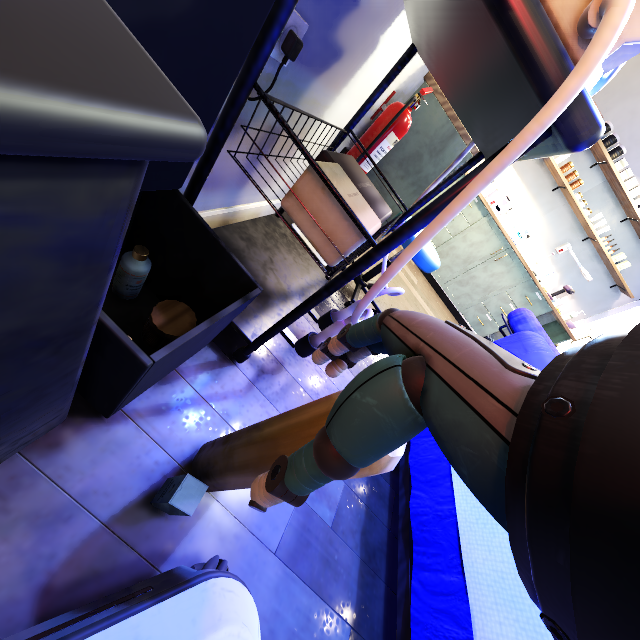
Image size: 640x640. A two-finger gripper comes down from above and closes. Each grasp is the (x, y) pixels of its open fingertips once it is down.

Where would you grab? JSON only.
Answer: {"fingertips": [[184, 471], [187, 517]]}

